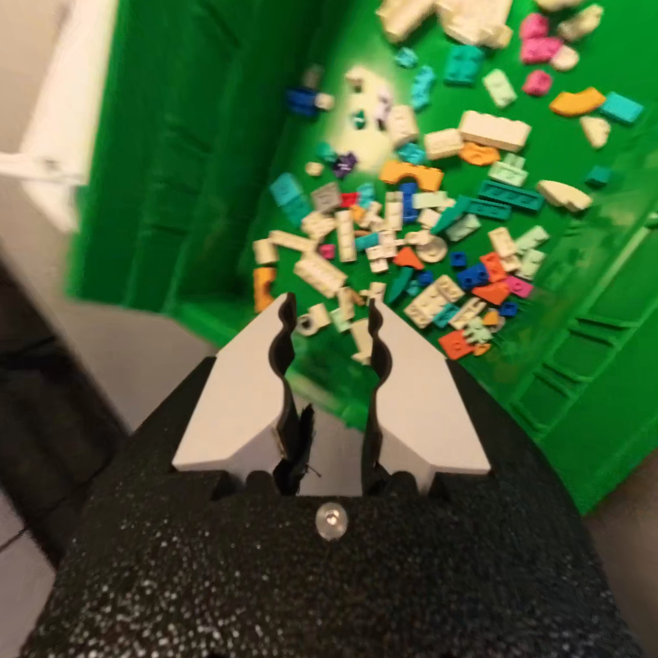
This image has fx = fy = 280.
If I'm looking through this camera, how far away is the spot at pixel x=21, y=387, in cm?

Looks like 150.7 cm.

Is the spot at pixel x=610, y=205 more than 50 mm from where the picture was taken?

Yes.

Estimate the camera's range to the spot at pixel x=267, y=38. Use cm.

Its depth is about 14.2 cm.

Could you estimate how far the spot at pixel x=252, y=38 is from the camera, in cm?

13.5 cm or so.

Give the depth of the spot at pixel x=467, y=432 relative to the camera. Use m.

Roughly 0.070 m from the viewpoint.

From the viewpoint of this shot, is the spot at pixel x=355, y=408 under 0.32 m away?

Yes.

